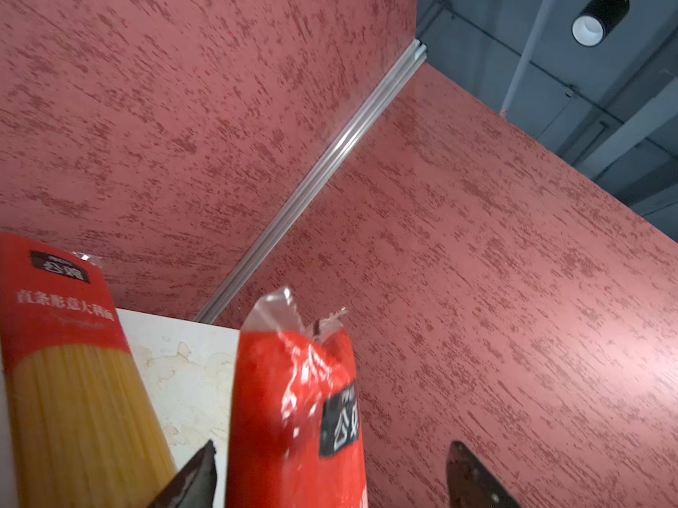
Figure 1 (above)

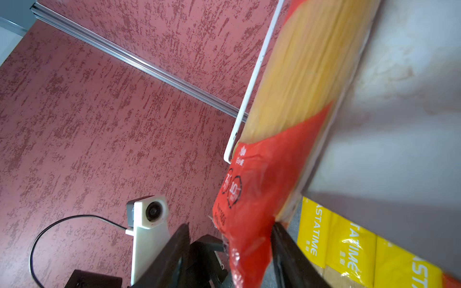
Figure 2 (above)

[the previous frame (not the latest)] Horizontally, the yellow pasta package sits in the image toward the left.
